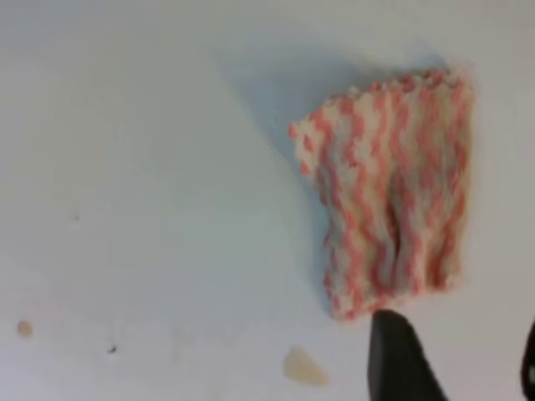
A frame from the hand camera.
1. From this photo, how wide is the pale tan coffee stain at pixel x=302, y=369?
~1.5 cm
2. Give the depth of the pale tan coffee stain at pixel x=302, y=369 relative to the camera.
~28.0 cm
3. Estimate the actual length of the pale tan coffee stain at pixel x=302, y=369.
~2.4 cm
